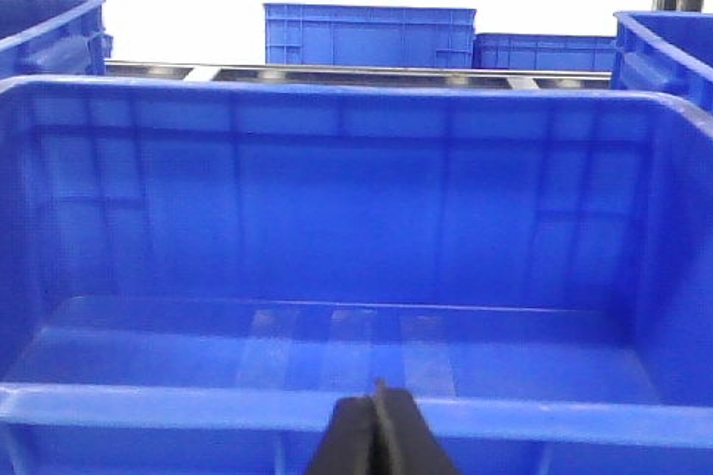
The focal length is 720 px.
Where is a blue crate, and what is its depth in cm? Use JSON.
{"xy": [308, 34], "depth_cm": 133.5}
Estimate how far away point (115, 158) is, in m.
0.481
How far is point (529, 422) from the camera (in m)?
0.182
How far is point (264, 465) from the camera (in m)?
0.194
